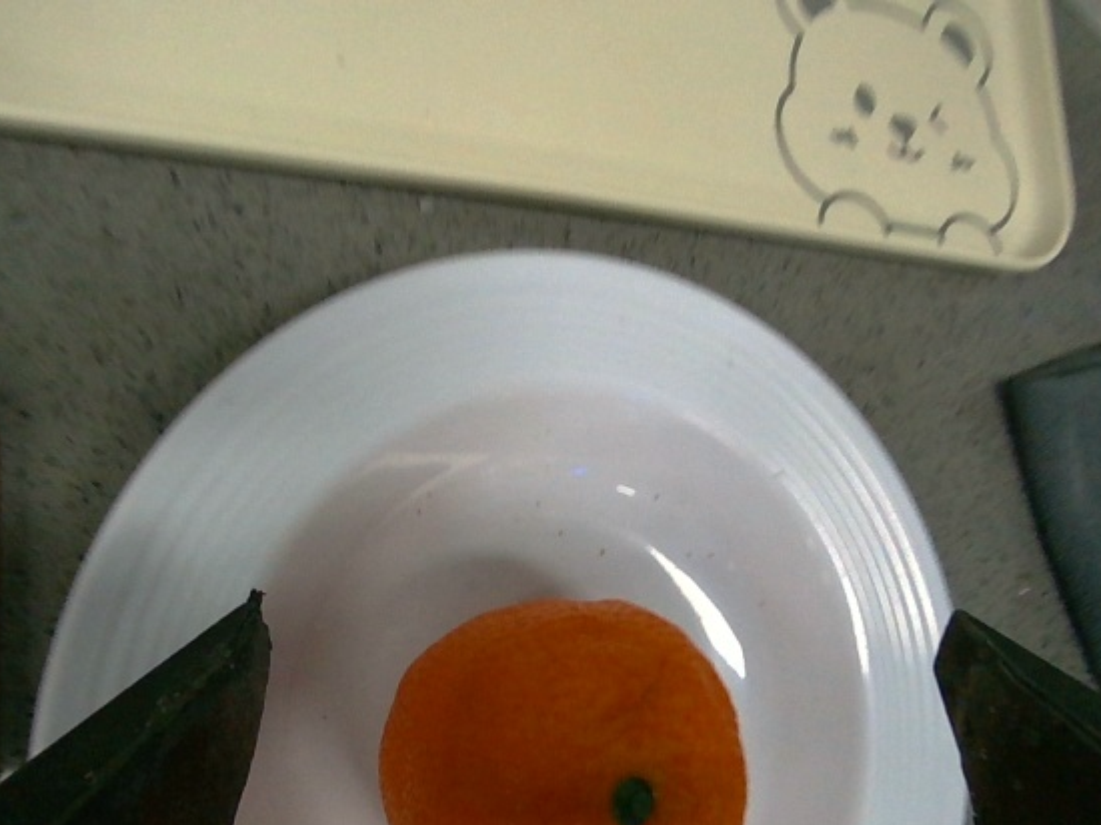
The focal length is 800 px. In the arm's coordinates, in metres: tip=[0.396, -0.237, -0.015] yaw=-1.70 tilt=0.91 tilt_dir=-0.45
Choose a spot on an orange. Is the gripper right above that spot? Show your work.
Orange: pixel (563, 777)
Spot straight below the gripper: (479, 669)
Error right in the picture ≈ 0.010 m
Error up in the picture ≈ -0.018 m
Picture right, in the arm's axes = (cos(yaw), sin(yaw)) = (cos(-1.70), sin(-1.70)) = (-0.129, -0.992)
Picture up, in the arm's axes = (-sin(yaw), cos(yaw)) = (0.992, -0.129)
Move = error right · picture right + error up · picture up = 0.010 · (-0.129, -0.992) + (-0.018) · (0.992, -0.129) = (-0.019, -0.008) m
Goal = tip + move = (0.396, -0.237) + (-0.019, -0.008) = (0.377, -0.245) m
Distance to move = √((-0.019)² + (-0.008)²) = 0.021 m
Lined up (within 0.02 m)? 0.021 ≥ 0.02, so no
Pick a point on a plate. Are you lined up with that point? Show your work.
Plate: pixel (843, 521)
Spot straight below the gripper: (479, 669)
Error right in the picture ≈ 0.103 m
Error up in the picture ≈ 0.045 m
Picture right, in the arm's axes = (cos(yaw), sin(yaw)) = (cos(-1.70), sin(-1.70)) = (-0.129, -0.992)
Picture up, in the arm's axes = (-sin(yaw), cos(yaw)) = (0.992, -0.129)
Move = error right · picture right + error up · picture up = 0.103 · (-0.129, -0.992) + 0.045 · (0.992, -0.129) = (0.031, -0.108) m
Goal = tip + move = (0.396, -0.237) + (0.031, -0.108) = (0.427, -0.345) m
Distance to move = √(0.031² + (-0.108)²) = 0.112 m
Lined up (within 0.02 m)? 0.112 ≥ 0.02, so no
